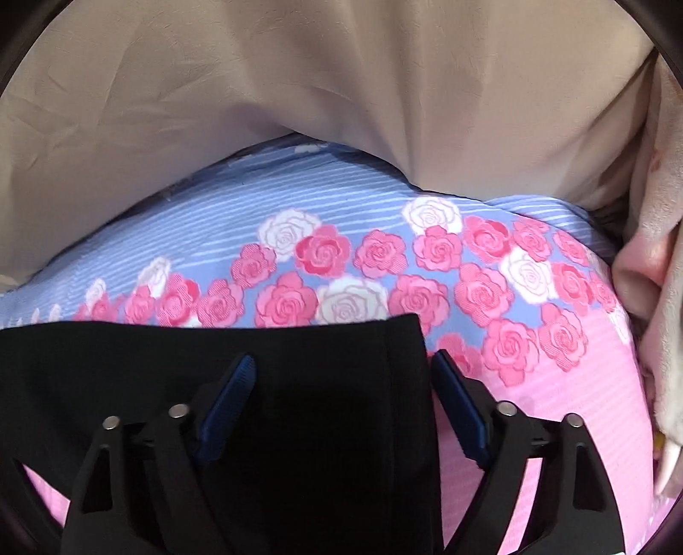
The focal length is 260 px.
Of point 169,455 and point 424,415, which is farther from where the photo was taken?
point 424,415

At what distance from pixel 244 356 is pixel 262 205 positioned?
11.6 cm

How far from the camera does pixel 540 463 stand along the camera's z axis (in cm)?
7.7

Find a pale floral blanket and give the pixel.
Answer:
[658,299]

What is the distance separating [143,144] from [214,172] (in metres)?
0.078

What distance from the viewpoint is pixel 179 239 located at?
17.1 cm

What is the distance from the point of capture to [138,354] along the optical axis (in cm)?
11.3

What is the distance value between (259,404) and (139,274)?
0.492 ft

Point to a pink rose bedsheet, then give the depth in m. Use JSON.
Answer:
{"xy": [555, 410], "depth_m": 0.089}

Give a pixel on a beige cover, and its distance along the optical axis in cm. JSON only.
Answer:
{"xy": [298, 86], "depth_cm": 11.9}

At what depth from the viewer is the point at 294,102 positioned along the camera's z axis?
131 millimetres

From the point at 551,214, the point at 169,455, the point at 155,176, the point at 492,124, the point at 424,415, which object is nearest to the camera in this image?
the point at 169,455

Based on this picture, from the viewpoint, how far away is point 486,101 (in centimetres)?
10.4

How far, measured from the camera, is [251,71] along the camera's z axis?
10.5 centimetres

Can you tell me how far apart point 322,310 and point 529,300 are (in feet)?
0.371

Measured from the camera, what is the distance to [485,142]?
0.124 m

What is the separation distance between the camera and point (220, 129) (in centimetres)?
14.5

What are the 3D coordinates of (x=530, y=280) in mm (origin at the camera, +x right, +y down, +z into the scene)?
(107, -5, 125)

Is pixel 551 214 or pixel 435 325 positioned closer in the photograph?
pixel 435 325

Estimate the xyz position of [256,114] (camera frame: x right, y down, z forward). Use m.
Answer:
(-0.057, -0.113, 0.139)
